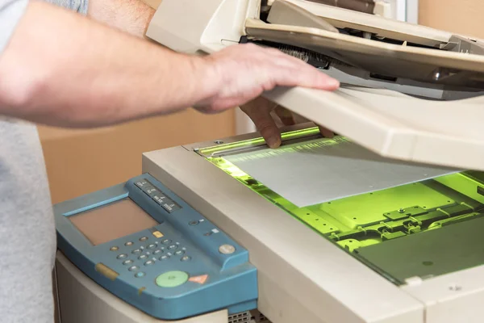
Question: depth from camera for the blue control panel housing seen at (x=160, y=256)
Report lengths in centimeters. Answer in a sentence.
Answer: The range from the camera to the blue control panel housing seen at (x=160, y=256) is 133.2 cm.

